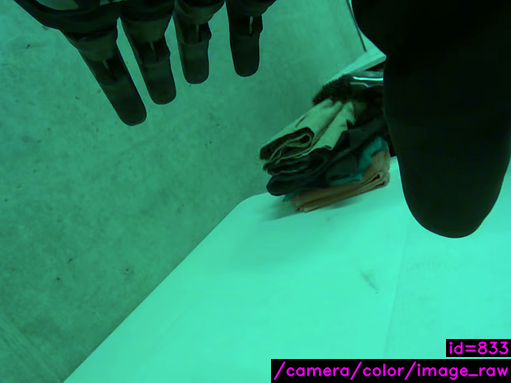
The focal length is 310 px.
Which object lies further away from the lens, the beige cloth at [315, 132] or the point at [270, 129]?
the point at [270, 129]
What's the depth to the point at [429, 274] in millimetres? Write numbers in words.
three hundred sixty-seven millimetres
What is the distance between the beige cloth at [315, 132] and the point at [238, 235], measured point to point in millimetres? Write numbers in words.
three hundred eleven millimetres
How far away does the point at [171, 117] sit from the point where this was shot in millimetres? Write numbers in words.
eight hundred sixty-two millimetres
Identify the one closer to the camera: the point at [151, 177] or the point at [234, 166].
the point at [151, 177]
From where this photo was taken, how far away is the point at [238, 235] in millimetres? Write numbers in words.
seven hundred sixty-one millimetres
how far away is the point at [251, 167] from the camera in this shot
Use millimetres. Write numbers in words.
one thousand ninety-four millimetres
